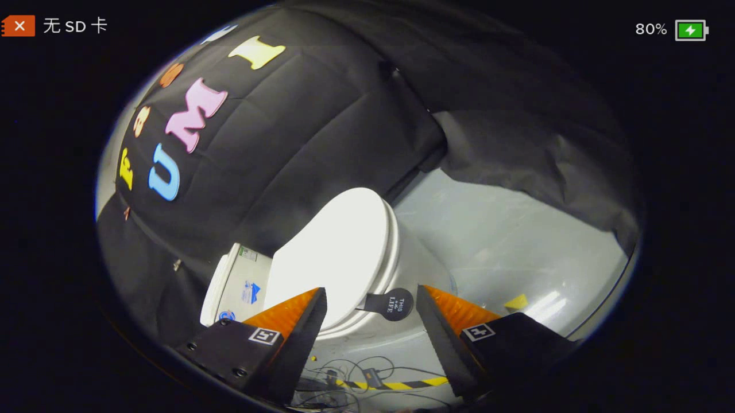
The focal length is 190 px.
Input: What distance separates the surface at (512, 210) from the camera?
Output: 0.673 meters.
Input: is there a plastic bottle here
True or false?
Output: False.
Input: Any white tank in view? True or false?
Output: True.
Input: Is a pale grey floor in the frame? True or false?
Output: True.
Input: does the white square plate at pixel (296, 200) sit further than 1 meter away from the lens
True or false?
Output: I don't see the white square plate anywhere in the frame.
